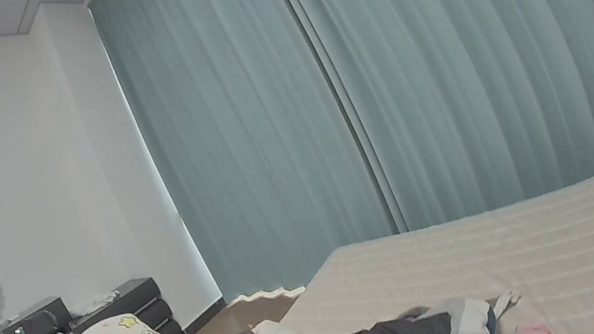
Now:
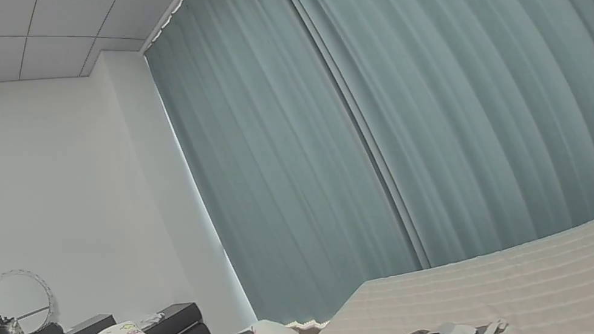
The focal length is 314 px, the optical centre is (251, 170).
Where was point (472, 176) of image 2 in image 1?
[455, 130]
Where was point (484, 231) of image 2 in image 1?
[467, 190]
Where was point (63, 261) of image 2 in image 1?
[4, 240]
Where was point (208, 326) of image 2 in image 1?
[168, 302]
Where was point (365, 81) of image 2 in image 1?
[335, 23]
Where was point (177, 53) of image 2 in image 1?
[124, 2]
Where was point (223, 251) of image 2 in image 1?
[179, 220]
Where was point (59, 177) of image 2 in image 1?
out of view
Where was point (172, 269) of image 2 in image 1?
[125, 242]
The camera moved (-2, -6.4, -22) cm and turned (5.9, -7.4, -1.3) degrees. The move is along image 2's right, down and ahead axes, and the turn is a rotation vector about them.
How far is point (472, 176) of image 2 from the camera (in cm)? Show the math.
Match in image 1: (455, 130)
Lens distortion: too large to triangulate
Estimated depth ≈ 135.9 cm
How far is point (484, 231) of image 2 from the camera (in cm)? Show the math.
Match in image 1: (467, 190)
Lens distortion: too large to triangulate
Estimated depth ≈ 135.2 cm
